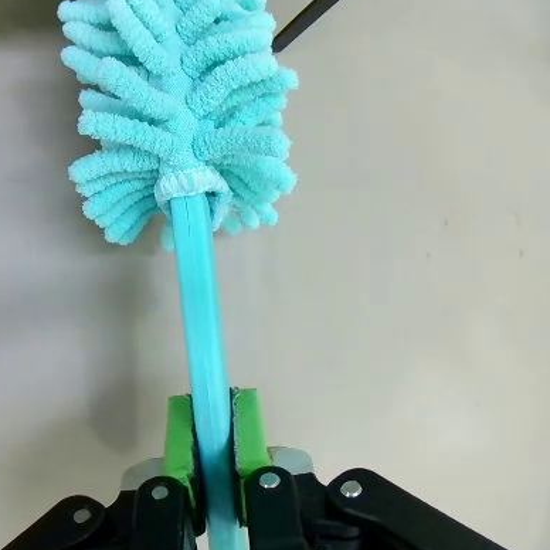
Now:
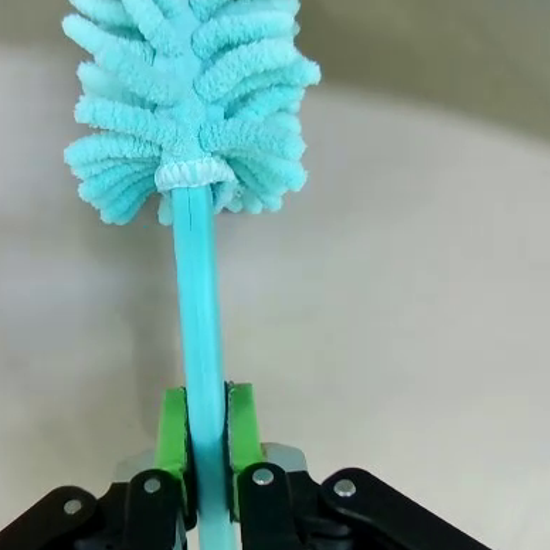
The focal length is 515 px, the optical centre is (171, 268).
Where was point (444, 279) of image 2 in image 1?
out of view
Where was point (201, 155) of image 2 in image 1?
moved
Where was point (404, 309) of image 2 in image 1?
out of view
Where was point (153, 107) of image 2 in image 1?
moved
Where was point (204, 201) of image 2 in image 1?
moved
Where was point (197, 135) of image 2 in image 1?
moved
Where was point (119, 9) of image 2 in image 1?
moved
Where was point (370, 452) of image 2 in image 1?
out of view
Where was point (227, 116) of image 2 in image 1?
moved
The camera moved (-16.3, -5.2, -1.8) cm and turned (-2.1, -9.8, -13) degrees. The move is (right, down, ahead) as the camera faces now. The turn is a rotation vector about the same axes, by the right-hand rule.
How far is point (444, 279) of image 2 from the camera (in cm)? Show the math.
Match in image 1: out of view, so can't triangulate
Estimated depth ≈ 22.0 cm
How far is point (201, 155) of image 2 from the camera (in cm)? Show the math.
Match in image 1: it moved, so can't triangulate
Estimated depth ≈ 12.6 cm
